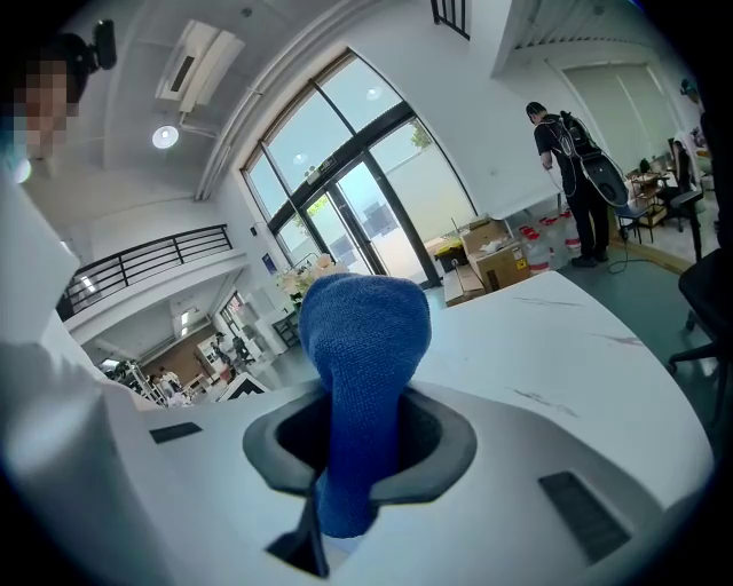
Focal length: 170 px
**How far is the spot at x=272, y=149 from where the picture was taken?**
around 9.0 ft

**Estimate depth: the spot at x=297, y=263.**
around 11.5 ft

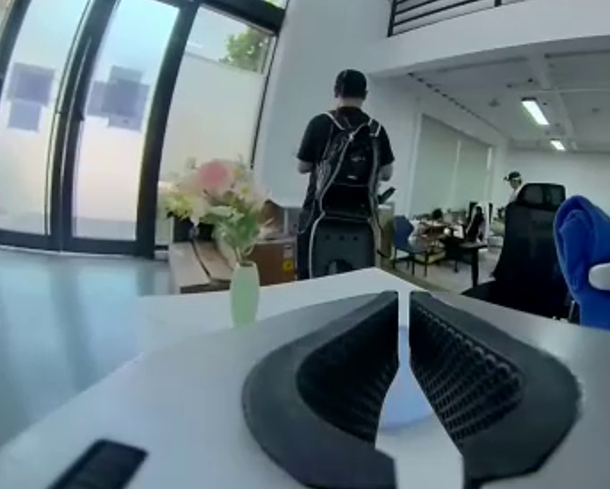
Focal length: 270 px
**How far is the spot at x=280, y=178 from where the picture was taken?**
around 8.9 ft

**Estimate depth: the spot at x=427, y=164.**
around 13.0 ft

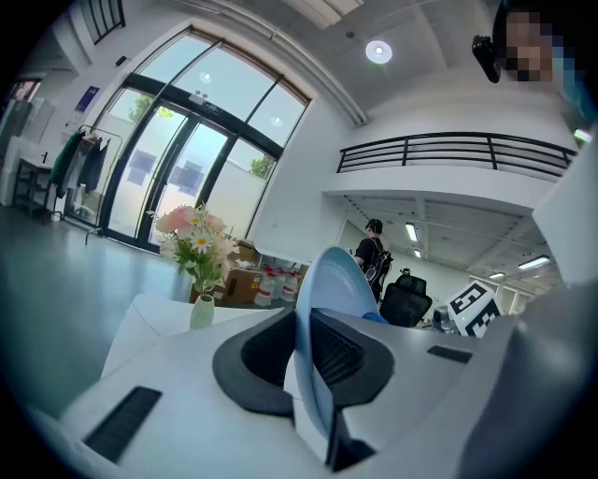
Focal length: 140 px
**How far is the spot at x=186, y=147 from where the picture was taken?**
around 5.5 ft

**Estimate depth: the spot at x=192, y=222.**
around 0.6 ft

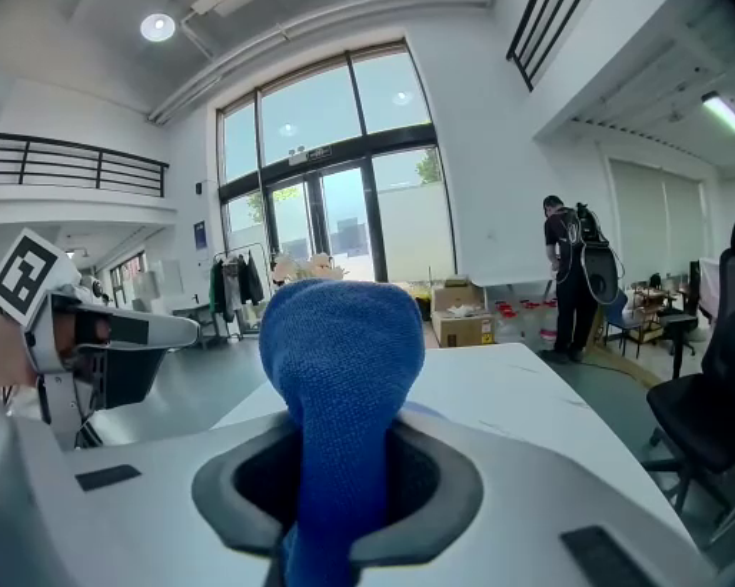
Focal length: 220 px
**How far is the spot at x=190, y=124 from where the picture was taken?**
around 8.6 ft

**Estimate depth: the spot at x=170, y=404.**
around 4.8 ft

